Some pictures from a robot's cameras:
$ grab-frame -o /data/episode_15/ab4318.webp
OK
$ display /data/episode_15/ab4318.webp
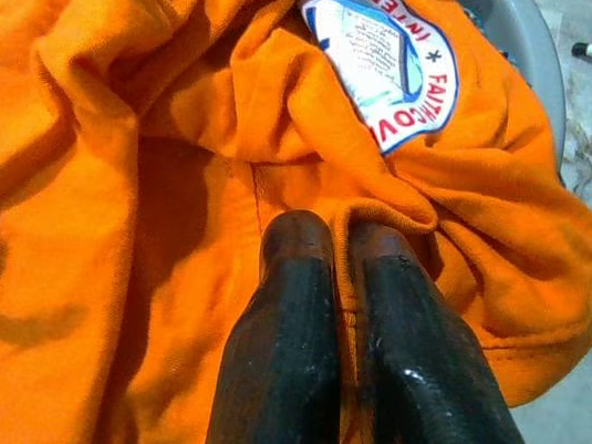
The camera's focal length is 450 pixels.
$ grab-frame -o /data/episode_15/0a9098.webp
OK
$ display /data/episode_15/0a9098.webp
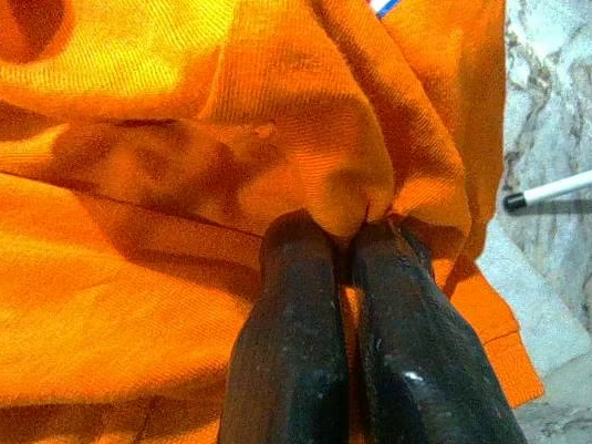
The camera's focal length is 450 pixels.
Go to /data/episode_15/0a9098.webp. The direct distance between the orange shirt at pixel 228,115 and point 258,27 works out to 0.5 inches.
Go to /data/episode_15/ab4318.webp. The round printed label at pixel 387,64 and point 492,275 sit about 2.6 inches from each other.
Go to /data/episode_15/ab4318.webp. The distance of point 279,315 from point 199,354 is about 1.9 inches.
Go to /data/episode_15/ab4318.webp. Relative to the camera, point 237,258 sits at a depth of 4.8 inches.
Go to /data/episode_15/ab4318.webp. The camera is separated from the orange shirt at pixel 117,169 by 4.4 inches.
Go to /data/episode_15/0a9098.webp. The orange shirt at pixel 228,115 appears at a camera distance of 2.6 inches.
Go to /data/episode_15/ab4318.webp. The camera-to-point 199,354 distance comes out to 4.2 inches.
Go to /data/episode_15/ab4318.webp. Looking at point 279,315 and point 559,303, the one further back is point 559,303.
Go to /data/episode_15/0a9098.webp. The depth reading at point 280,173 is 3.5 inches.
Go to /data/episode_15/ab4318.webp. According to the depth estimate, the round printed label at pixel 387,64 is 5.0 inches from the camera.
